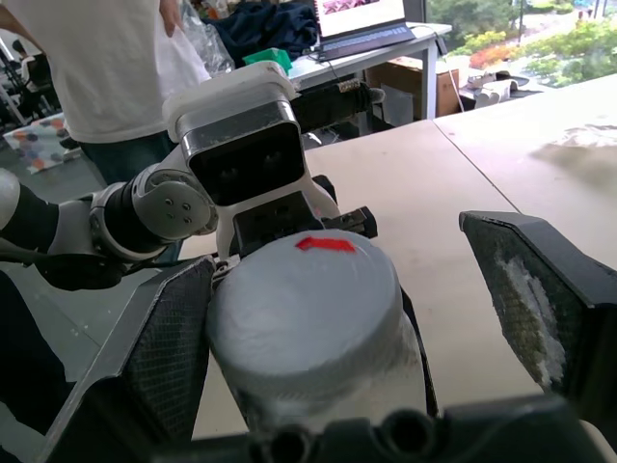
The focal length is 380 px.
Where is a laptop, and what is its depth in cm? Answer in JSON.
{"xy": [354, 26], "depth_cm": 126.7}
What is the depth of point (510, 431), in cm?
4.2
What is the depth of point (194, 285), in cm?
8.2
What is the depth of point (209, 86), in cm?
14.8
